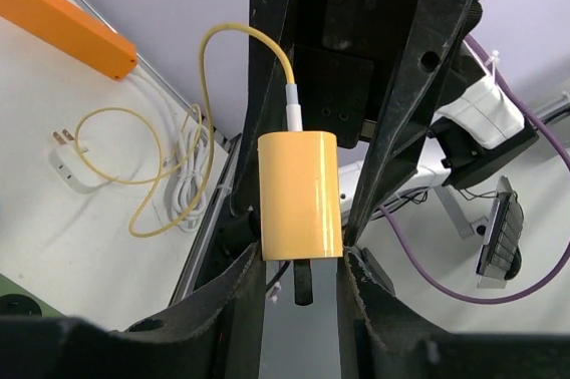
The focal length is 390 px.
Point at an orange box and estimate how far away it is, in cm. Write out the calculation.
Location: (30, 4)
Edges: (52, 44), (77, 6)
Size in the image = √((77 − 52)² + (44 − 6)²) = 45 px
Real size ≈ 5.6 cm
Distance from the camera = focal length × real size ÷ size in the image = 390 × 5.6 ÷ 45 = 48.5 cm
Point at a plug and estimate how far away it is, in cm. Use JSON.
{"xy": [65, 161], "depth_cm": 40.7}
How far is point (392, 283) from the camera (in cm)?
112.4
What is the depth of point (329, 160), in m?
0.132
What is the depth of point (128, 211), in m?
0.463
